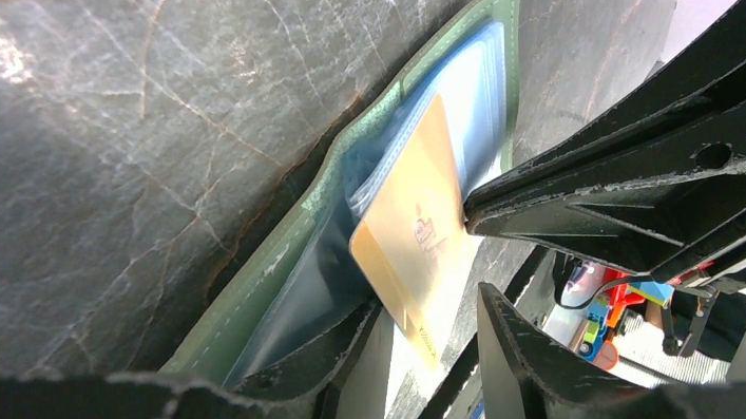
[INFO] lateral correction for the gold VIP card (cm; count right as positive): -0.6
